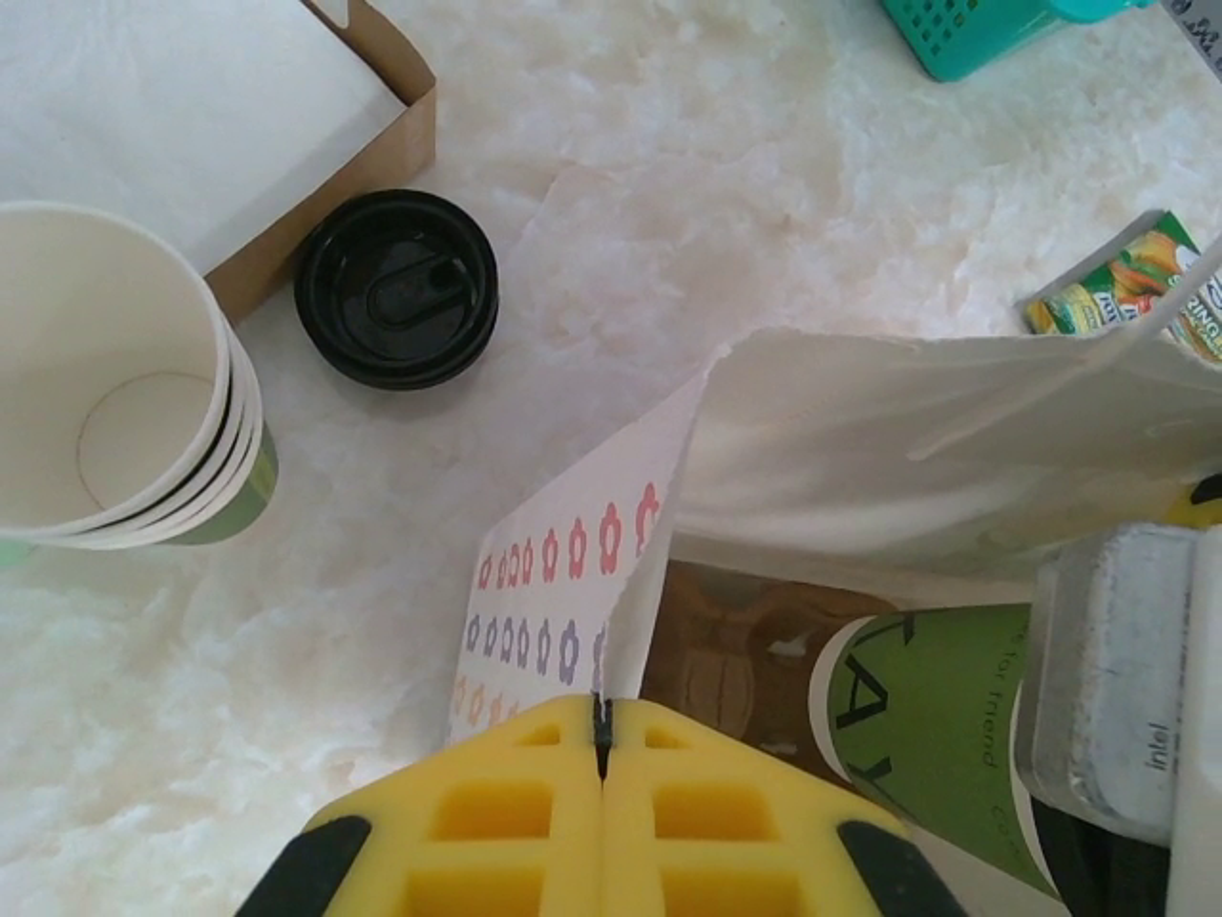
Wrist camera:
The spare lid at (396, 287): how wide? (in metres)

0.089

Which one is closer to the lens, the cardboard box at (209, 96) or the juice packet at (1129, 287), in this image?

cardboard box

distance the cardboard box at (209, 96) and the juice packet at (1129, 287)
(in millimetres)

515

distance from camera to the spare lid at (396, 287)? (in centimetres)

35.0

